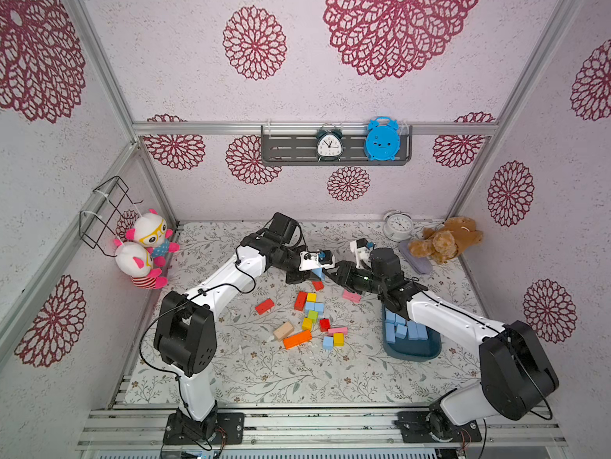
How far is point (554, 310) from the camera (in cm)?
77.8
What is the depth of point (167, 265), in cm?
112.8
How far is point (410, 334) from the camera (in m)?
0.91
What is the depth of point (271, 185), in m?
1.14
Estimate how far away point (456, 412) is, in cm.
61.6
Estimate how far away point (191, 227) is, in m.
1.22
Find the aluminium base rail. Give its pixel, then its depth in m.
(134, 430), 0.769 m
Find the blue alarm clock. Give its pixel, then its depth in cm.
(383, 136), 91.2 cm
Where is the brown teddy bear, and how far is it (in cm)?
(444, 243), 96.8 cm
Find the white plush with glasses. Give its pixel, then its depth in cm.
(150, 230), 94.8 cm
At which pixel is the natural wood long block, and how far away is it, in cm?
(285, 330), 91.0 cm
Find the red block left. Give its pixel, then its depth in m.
(267, 305), 0.994 m
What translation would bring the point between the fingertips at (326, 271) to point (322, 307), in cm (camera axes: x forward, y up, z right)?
10.7, -12.5, -0.3
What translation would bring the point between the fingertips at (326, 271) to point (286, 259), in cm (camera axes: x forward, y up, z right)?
-11.8, 4.1, -11.2
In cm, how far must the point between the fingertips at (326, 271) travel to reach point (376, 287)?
17.3
